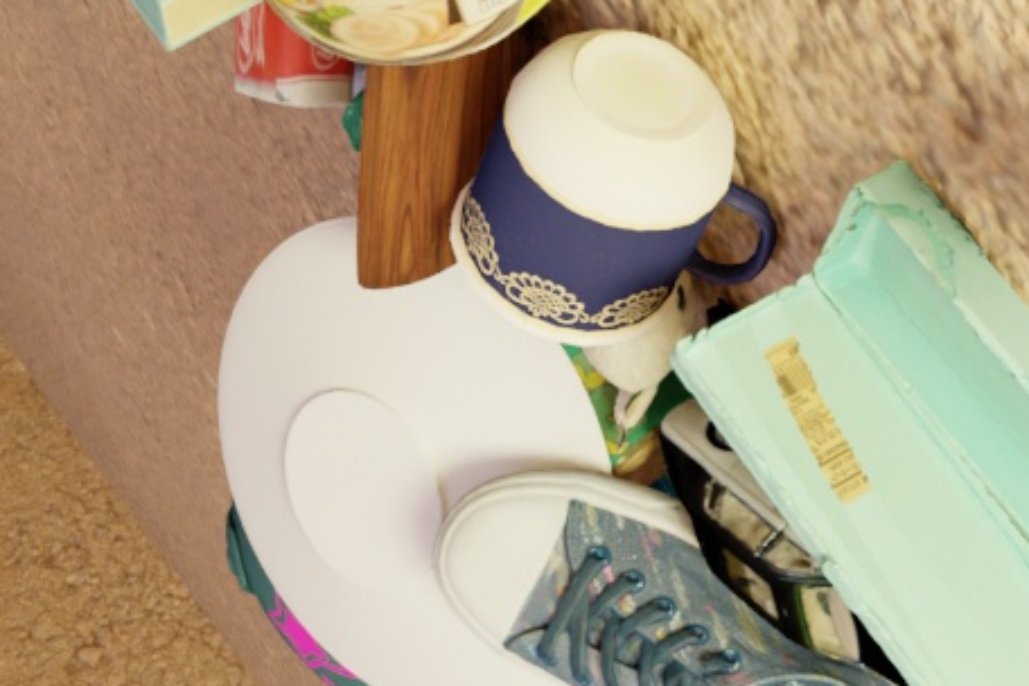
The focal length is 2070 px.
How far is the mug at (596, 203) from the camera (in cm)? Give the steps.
Endpoints: (454, 211), (773, 211)
Real size ≈ 11.1 cm
Size in the image = 773 - 454 = 319 px
Depth = focal length · real size / size in the image = 2070 · 11.1 / 319 = 72.0 cm
